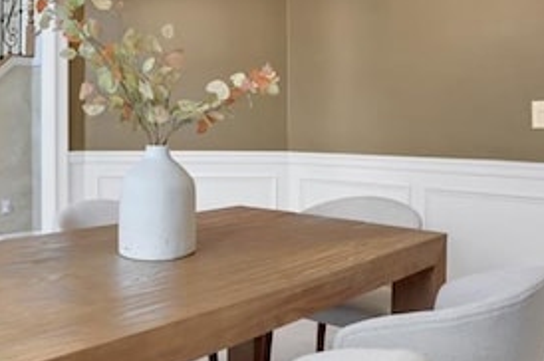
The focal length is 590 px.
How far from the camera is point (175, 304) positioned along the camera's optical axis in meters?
1.26

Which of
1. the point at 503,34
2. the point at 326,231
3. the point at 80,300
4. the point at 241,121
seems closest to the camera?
the point at 80,300

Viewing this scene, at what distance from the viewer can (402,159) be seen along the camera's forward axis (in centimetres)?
353

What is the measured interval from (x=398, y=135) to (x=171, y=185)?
7.11 feet

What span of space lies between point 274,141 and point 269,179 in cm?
25

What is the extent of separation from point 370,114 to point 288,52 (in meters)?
0.70

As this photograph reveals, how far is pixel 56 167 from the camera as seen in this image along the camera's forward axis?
3.54m

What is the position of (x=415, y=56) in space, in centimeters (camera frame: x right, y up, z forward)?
(77, 70, 346)

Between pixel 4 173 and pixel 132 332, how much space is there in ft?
14.2

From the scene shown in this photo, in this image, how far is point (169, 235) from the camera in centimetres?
165

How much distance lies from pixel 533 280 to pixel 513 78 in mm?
2022

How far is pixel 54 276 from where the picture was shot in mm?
1439

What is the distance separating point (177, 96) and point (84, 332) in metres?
2.85

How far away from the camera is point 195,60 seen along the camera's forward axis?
377 centimetres

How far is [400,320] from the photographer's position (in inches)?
52.9

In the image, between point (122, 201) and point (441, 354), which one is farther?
point (122, 201)

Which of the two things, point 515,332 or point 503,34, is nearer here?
point 515,332

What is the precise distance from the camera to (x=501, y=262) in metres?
3.27

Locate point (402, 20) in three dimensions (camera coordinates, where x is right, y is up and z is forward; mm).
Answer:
(711, 918, 3482)

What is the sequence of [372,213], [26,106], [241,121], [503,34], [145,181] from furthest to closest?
[26,106] > [241,121] > [503,34] > [372,213] > [145,181]

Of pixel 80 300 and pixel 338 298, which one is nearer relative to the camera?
pixel 80 300

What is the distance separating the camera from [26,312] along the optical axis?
3.79 feet

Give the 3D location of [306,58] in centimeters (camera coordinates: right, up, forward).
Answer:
(20, 79, 385)
